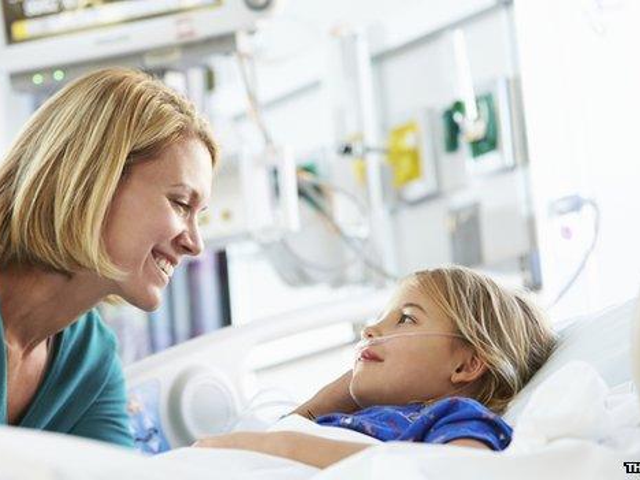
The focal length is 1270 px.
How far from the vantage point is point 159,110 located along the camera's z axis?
89.2 inches

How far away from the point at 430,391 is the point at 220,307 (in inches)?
111

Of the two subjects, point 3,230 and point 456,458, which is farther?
point 3,230

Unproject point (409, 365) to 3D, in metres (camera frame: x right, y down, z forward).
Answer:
(0.15, 0.21, 2.09)

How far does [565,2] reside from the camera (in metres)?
2.82

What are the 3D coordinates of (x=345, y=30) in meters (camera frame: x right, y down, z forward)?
(0.08, -0.66, 4.00)

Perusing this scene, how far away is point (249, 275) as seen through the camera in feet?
16.1

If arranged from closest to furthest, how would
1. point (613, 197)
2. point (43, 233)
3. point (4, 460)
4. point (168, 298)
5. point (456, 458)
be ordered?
point (4, 460)
point (456, 458)
point (43, 233)
point (613, 197)
point (168, 298)

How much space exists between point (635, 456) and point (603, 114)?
1427 mm

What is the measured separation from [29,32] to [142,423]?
190 cm

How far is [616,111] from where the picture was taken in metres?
2.75

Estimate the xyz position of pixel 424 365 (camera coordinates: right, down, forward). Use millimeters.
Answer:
(173, 208, 2097)

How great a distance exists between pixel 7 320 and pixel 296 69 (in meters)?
2.52

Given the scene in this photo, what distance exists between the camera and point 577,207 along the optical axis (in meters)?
2.81

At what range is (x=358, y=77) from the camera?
4044 millimetres

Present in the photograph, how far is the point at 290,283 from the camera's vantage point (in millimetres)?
4440

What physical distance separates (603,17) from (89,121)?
47.3 inches

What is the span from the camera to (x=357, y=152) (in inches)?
159

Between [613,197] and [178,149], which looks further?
[613,197]

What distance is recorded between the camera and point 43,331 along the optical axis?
89.9 inches

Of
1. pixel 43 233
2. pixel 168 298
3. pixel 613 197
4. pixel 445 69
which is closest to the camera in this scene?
pixel 43 233

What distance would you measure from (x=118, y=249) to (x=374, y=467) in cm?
97

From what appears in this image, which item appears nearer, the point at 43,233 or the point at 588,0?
the point at 43,233
